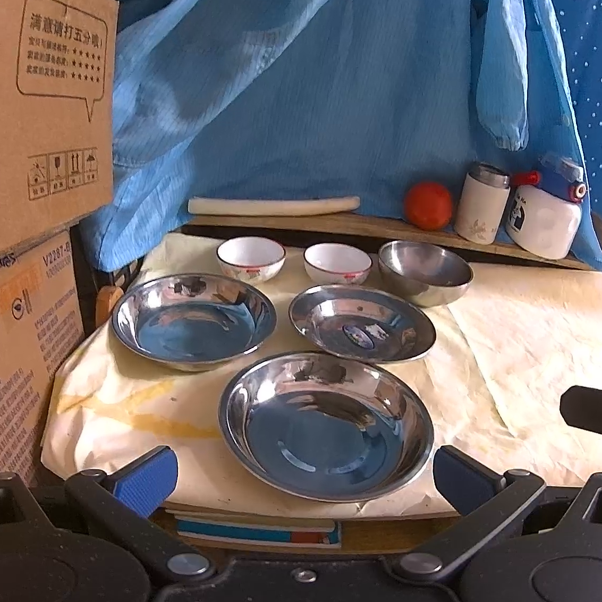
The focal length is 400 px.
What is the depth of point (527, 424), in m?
0.35
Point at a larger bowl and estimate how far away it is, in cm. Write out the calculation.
Pixel: (189, 322)
Edge pixels: (111, 322), (276, 322)
Span in the image = 276 − 111 = 165 px
Physical span ≈ 16.9 cm
Distance from the camera = focal length × physical span ÷ span in the image = 400 × 16.9 ÷ 165 = 41.0 cm
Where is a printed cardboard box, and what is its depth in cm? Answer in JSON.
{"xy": [39, 163], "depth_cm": 19.0}
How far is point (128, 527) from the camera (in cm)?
6.8
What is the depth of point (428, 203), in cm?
51.1
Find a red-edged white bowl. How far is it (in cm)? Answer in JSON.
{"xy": [331, 255], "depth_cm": 53.5}
